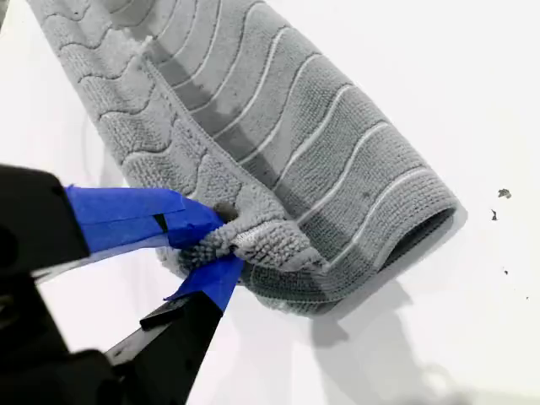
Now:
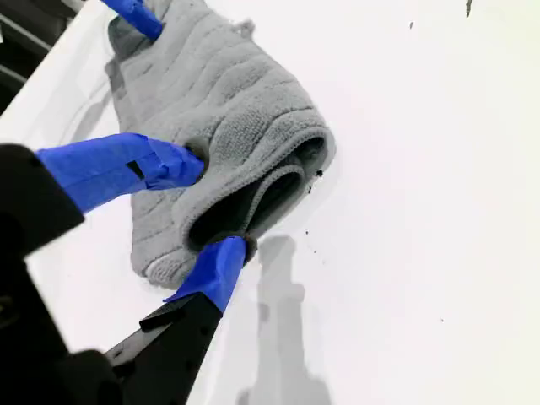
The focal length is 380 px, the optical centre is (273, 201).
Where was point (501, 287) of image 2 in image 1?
out of view
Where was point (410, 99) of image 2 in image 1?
out of view
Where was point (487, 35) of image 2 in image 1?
out of view
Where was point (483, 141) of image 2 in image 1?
out of view
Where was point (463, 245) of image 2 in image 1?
out of view
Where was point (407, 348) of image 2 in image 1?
out of view
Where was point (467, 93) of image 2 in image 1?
out of view
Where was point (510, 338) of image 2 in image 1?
out of view
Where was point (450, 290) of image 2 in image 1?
out of view
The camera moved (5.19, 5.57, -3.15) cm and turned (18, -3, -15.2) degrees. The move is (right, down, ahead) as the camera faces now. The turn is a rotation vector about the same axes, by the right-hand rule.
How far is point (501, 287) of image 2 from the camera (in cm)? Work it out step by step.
In image 1: out of view, so can't triangulate
Estimated depth ≈ 10.5 cm
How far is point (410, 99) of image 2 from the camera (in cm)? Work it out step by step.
In image 1: out of view, so can't triangulate
Estimated depth ≈ 13.9 cm
